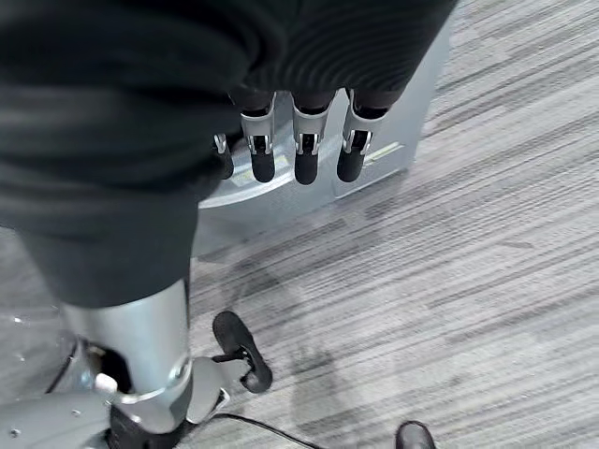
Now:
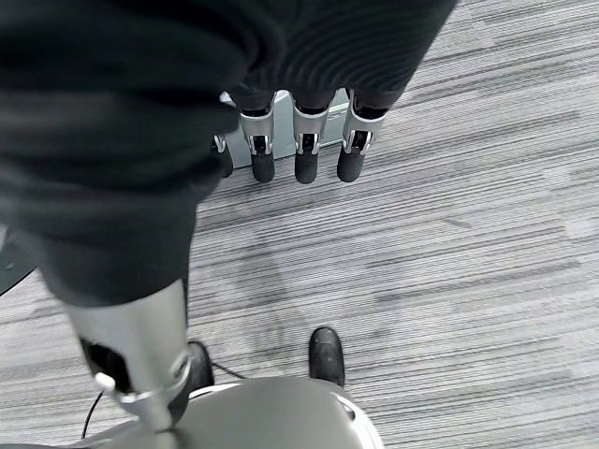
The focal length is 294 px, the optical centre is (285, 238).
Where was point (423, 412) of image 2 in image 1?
out of view
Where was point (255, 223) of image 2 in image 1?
[302, 277]
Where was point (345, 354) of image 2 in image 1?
[426, 409]
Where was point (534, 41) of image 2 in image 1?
[550, 45]
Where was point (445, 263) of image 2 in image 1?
[514, 290]
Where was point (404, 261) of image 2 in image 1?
[469, 294]
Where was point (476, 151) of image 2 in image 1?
[519, 165]
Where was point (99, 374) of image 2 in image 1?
on the gripper
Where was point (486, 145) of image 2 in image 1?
[527, 158]
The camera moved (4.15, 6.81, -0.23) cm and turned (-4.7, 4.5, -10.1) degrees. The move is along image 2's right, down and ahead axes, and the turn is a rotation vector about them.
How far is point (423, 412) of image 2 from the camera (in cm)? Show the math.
Match in image 1: out of view, so can't triangulate
Estimated depth ≈ 53.9 cm
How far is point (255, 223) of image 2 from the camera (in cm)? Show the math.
Match in image 1: (302, 277)
Lens distortion: small
With the camera's turn undone = (302, 277) rotated by (4.7, -4.5, 10.1) degrees = (274, 253)
Shift in y = 253 - 223 = 30 px
Pixels from centre = 253 - 238 = 15 px
Depth = (focal length · move down - pixels from centre · move ahead) / shift = (294 · 6.81 - 15 · (-0.23)) / 30 = (2002.14 - (-3.45)) / 30 = 2005.59 / 30 = 66.9 cm
